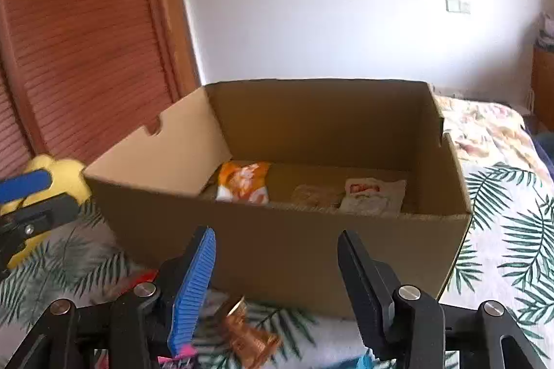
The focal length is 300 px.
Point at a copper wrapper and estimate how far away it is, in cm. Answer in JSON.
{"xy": [250, 339], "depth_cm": 19.5}
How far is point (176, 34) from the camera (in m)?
1.950
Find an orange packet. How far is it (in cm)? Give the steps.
Location: (242, 182)
Edge pixels: (216, 181), (266, 183)
Apparent span = √((266 − 216)² + (183 − 181)²) = 50 px
Actual span ≈ 6.8 cm
Depth = focal length × actual span / apparent span = 300 × 6.8 / 50 = 40.8 cm
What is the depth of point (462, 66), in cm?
166.2
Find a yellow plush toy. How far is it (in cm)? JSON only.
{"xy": [69, 180], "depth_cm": 62.5}
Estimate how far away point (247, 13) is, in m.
1.968
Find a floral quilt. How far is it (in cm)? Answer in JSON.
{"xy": [483, 125], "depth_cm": 94.9}
